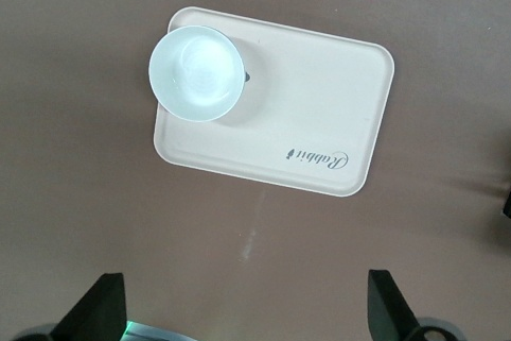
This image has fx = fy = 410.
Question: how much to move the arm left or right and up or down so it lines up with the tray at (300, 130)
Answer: right by 1.8 in; up by 0.7 in

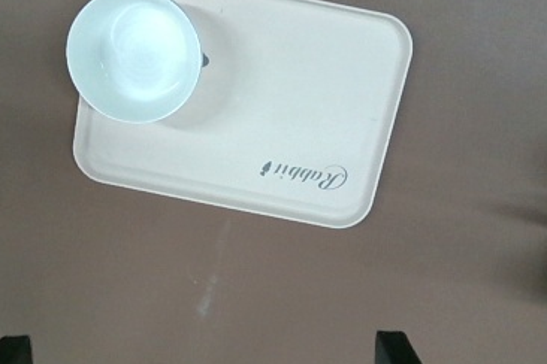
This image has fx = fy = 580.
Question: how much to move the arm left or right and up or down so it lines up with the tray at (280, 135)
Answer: right by 1.8 in; up by 0.7 in

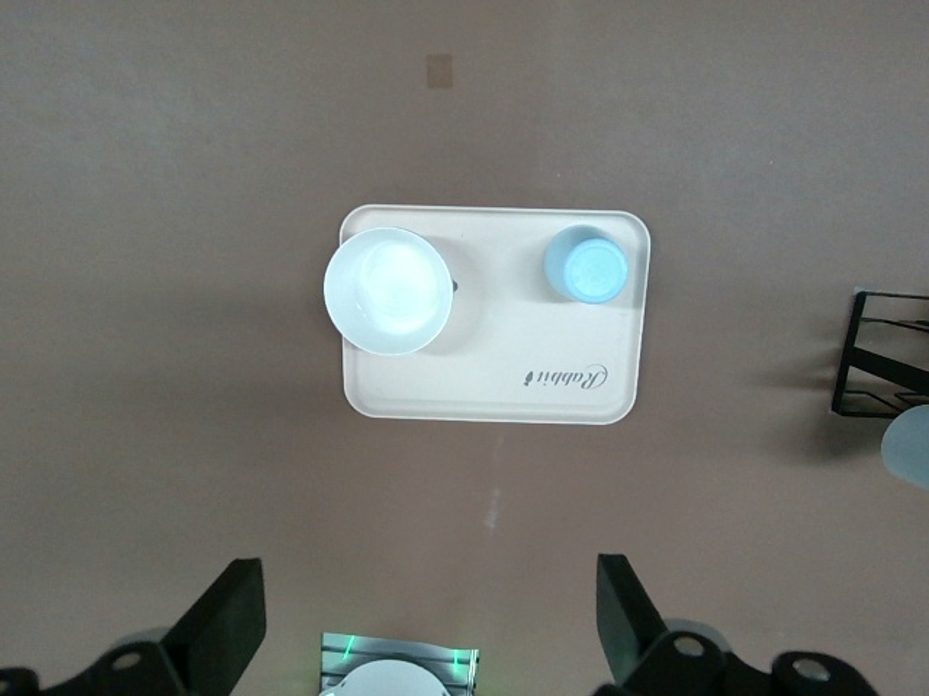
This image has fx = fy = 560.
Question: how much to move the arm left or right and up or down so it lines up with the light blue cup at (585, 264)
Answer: right by 4.3 in; up by 4.3 in

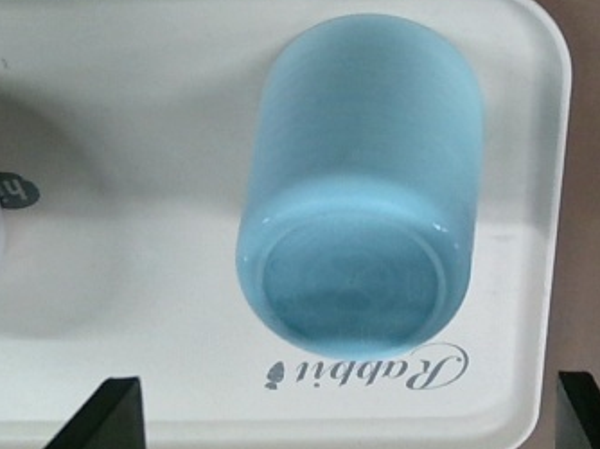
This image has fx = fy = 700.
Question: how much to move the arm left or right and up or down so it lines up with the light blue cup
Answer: right by 0.1 in; up by 1.6 in

